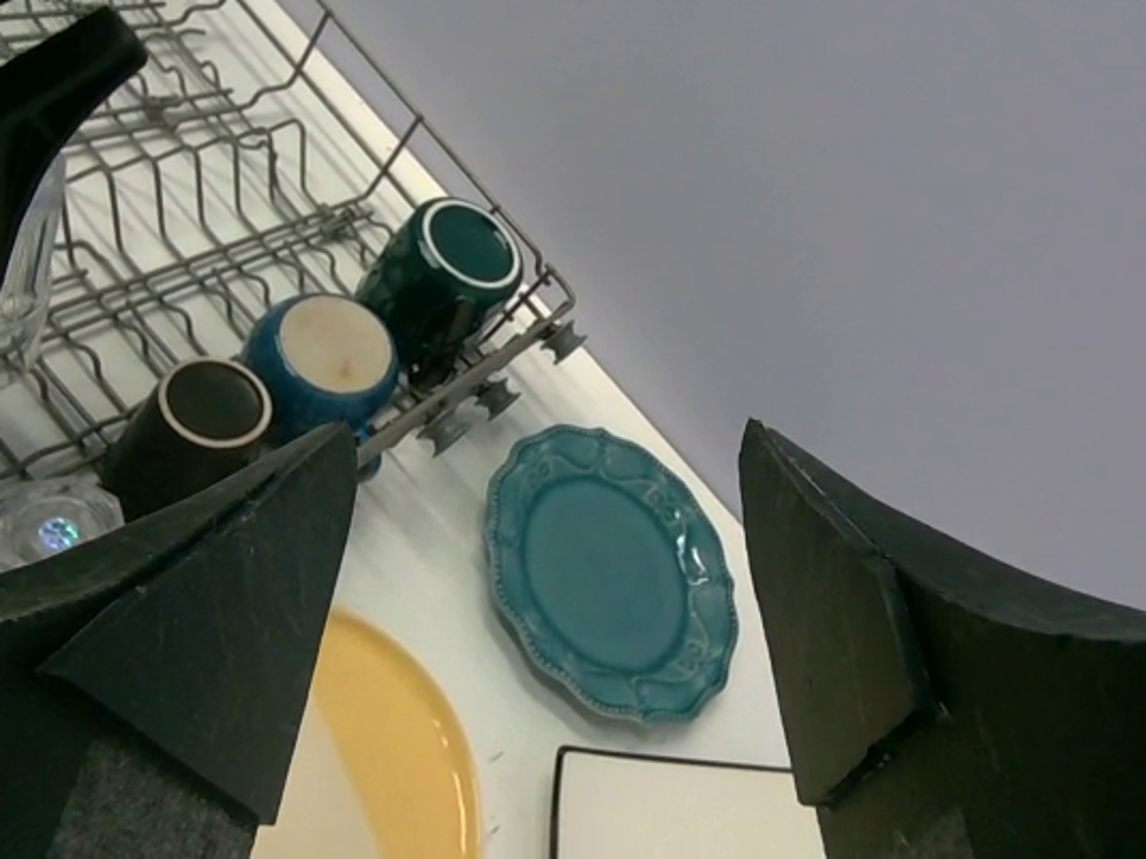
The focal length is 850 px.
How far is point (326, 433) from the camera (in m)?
0.138
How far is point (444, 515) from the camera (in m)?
0.524
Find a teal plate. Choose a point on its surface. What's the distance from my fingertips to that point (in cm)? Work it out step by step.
Where the fingertips would meet: pixel (543, 445), depth ≈ 14.9 cm
Teal plate: pixel (611, 581), depth ≈ 56.3 cm
Forward = object depth - fingertip depth = 56.3 - 14.9 = 41.4 cm
Right of the fingertips ≈ 3.0 cm
Down from the fingertips ≈ 14.2 cm
Straight-line distance = sqrt(forward^2 + right^2 + down^2) = sqrt(41.4^2 + 3.0^2 + 14.2^2) = 43.9 cm
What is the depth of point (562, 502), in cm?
57.6
